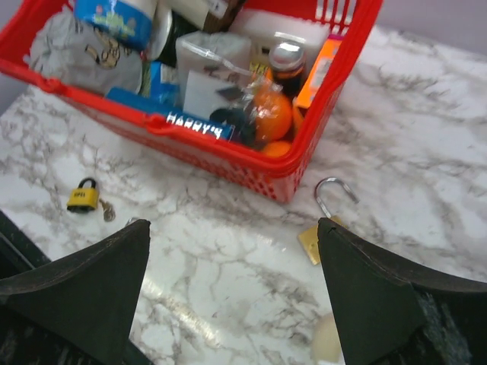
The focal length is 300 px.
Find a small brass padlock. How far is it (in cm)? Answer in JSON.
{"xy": [84, 199], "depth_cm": 53.5}
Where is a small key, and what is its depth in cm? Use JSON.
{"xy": [109, 213], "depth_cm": 54.5}
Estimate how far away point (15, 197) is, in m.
0.61
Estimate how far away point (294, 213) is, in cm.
47.7
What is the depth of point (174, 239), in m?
0.50
